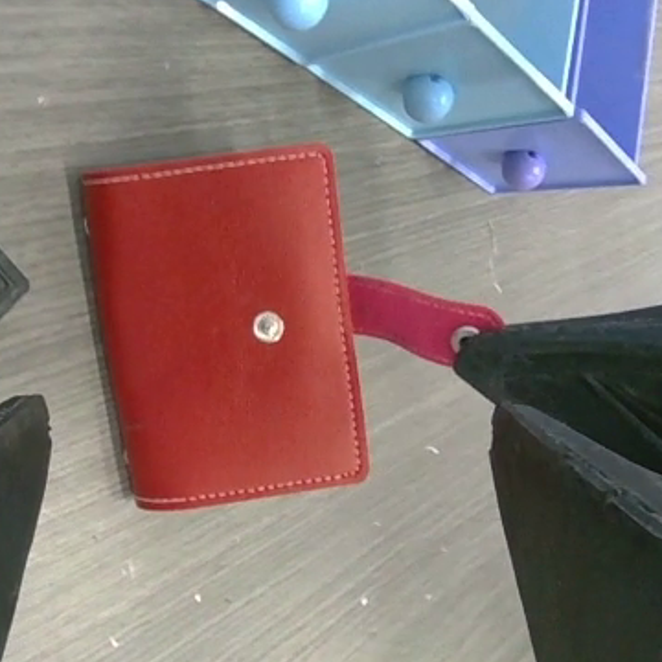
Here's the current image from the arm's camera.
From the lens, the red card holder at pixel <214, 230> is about 23.5 cm away.
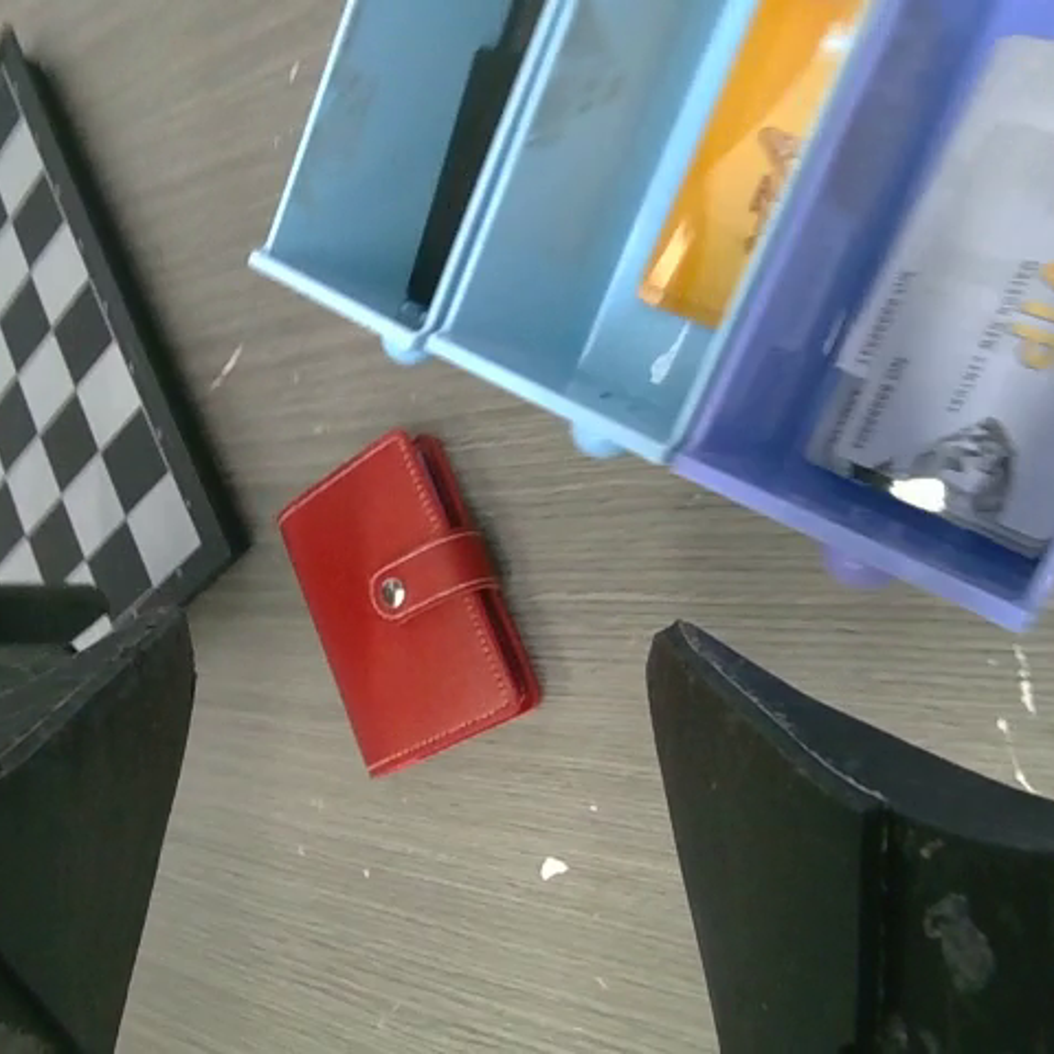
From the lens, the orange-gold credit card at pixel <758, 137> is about 26.4 cm away.
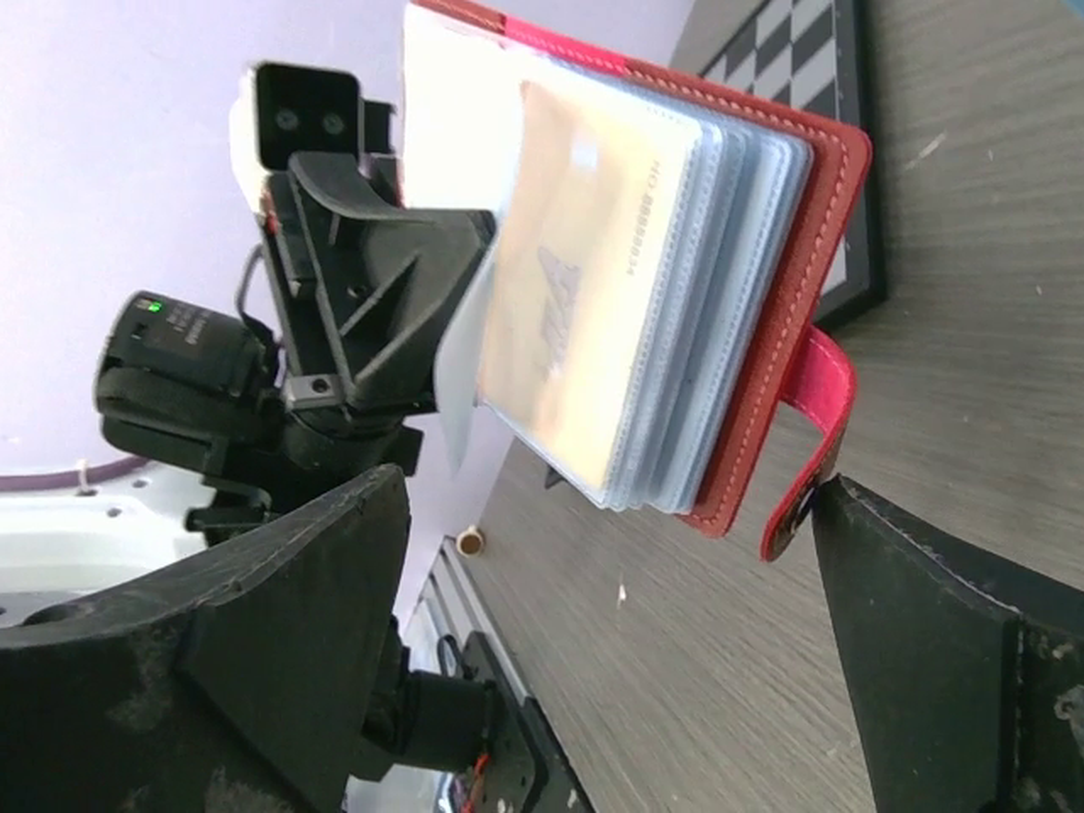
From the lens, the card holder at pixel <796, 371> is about 15.9 cm away.
